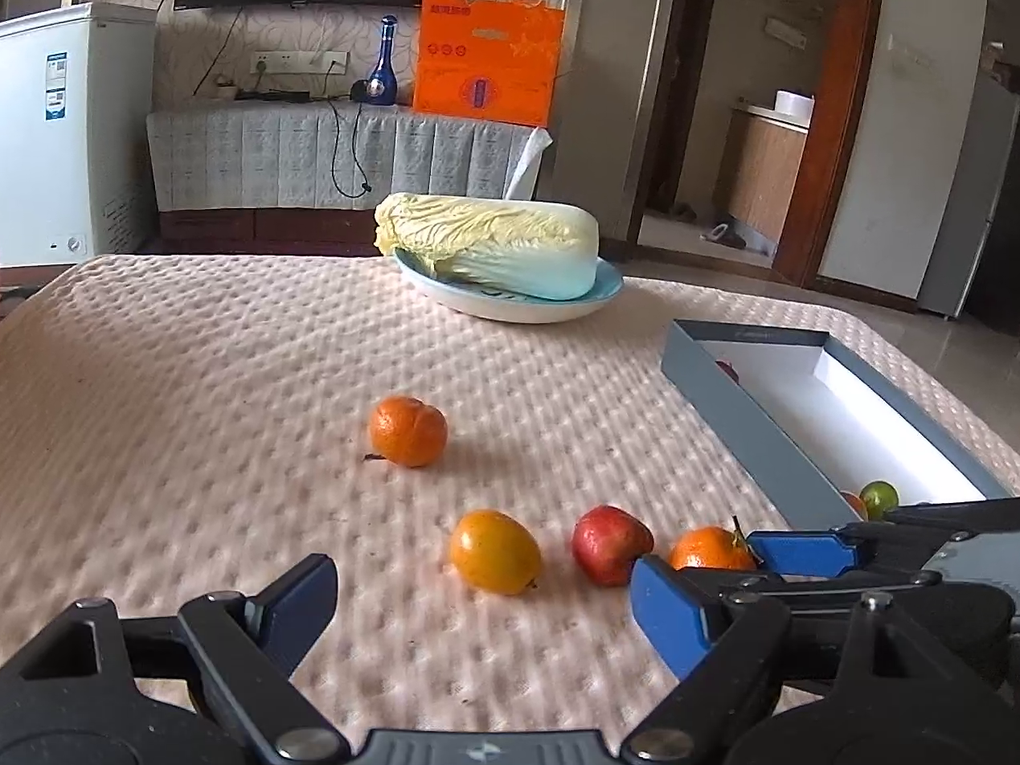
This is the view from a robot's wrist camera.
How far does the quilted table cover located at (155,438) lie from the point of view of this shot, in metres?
Maybe 0.299 metres.
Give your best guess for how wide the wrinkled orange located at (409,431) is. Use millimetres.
It measures about 41 millimetres.
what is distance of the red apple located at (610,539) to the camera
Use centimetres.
Its depth is about 25.0 centimetres.
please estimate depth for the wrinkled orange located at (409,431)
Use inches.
Roughly 11.8 inches from the viewpoint.
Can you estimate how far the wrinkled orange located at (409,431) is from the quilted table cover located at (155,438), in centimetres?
About 14.6 centimetres apart.
